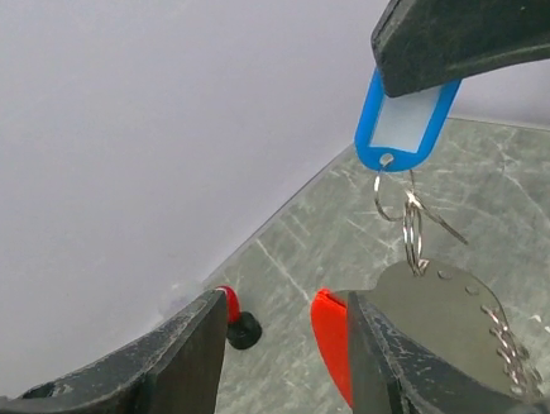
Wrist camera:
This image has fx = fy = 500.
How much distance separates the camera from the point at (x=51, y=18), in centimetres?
52.0 centimetres

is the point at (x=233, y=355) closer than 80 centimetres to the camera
yes

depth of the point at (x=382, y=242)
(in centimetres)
60.3 centimetres

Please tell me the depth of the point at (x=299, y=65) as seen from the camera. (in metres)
0.722 metres

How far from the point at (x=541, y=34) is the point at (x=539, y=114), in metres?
0.680 metres

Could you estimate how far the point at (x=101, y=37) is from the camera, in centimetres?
55.4 centimetres

